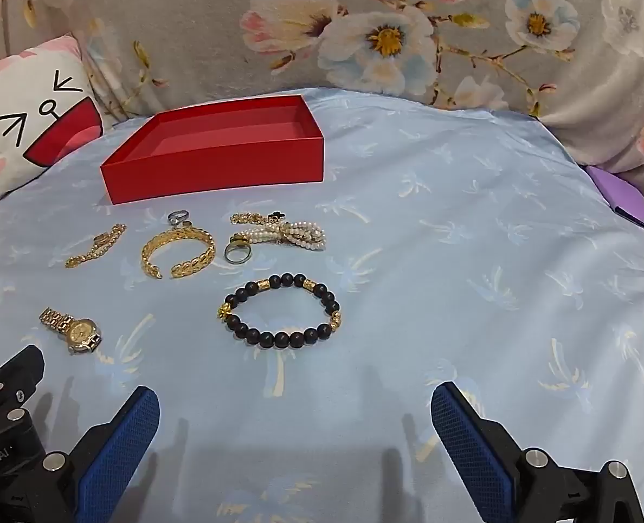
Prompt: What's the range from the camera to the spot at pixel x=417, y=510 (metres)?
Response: Relative to the camera, the spot at pixel x=417, y=510 sits at a depth of 0.105 m.

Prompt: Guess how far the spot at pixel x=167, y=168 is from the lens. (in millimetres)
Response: Looking through the camera, the spot at pixel x=167, y=168 is about 311 mm away.

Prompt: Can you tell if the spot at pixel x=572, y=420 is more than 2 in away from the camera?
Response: yes

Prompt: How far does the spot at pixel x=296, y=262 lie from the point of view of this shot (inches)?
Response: The spot at pixel x=296, y=262 lies at roughly 9.3 in from the camera.

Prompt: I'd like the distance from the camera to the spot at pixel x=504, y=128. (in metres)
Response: The spot at pixel x=504, y=128 sits 0.535 m from the camera.

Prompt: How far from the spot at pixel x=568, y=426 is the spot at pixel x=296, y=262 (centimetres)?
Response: Measured in 3D, the distance from the spot at pixel x=296, y=262 to the spot at pixel x=568, y=426 is 20.6 cm.

